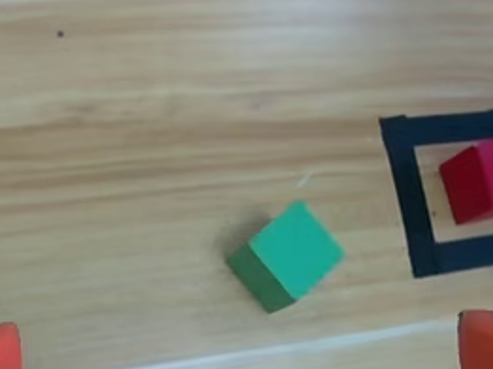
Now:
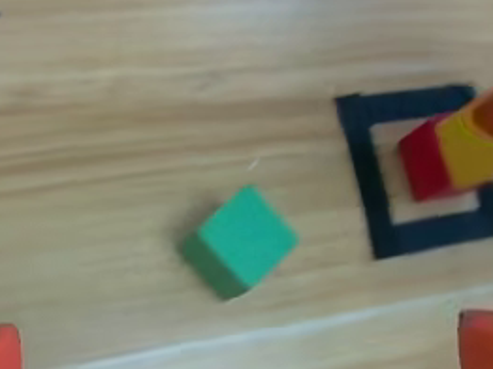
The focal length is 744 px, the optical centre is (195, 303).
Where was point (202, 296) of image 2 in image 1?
[248, 307]
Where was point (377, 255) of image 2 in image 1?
[416, 273]
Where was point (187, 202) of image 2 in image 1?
[236, 216]
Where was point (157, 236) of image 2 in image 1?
[207, 248]
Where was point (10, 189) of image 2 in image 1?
[68, 199]
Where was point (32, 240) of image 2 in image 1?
[88, 248]
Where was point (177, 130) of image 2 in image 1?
[228, 147]
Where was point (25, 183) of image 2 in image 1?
[82, 194]
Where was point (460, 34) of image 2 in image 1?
out of view
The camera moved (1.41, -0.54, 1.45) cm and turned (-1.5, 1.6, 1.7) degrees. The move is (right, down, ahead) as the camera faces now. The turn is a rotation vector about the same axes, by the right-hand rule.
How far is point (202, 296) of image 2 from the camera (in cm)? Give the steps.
In image 1: (248, 307)
Lens distortion: small
Corrected for the turn = (248, 307) rotated by (1.5, -1.6, -1.7) degrees = (227, 286)
Disparity in x = 227 - 202 = 25 px
Pixels from centre = 227 - 195 = 32 px
Depth = (focal length × move right - pixels from centre × move ahead) / disparity = (744 × 1.41 - 32 × 1.45) / 25 = (1049.04 - 46.4) / 25 = 1002.64 / 25 = 40.1 cm
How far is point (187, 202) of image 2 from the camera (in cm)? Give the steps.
In image 1: (236, 216)
Lens distortion: small
Corrected for the turn = (236, 216) rotated by (1.5, -1.6, -1.7) degrees = (212, 195)
Disparity in x = 212 - 187 = 25 px
Pixels from centre = 212 - 195 = 17 px
Depth = (focal length × move right - pixels from centre × move ahead) / disparity = (744 × 1.41 - 17 × 1.45) / 25 = (1049.04 - 24.65) / 25 = 1024.39 / 25 = 41.0 cm
